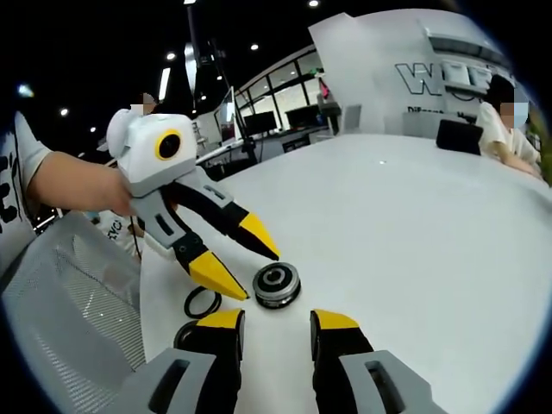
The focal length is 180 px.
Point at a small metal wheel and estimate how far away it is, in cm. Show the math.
Position in the image: (277, 284)
Edges: (254, 290), (299, 280)
Span in the image = √((299 − 254)² + (290 − 280)²) = 46 px
True span ≈ 3.9 cm
Distance = focal length × true span / span in the image = 180 × 3.9 / 46 = 15.3 cm
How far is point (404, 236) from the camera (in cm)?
17.7
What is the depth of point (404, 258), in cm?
15.2
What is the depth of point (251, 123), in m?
2.29
